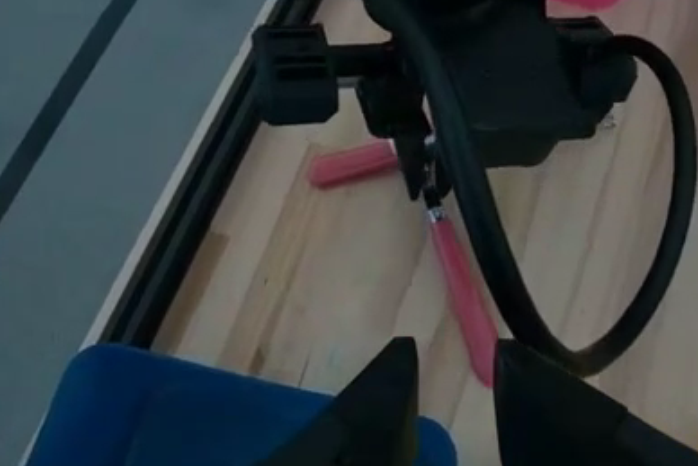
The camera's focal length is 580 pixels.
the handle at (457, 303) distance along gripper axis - 20.3 cm
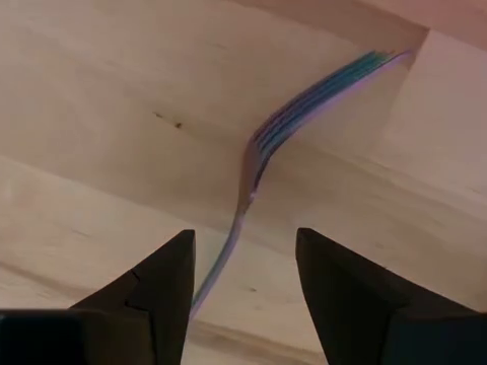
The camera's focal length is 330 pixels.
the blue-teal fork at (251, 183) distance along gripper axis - 1.7 cm
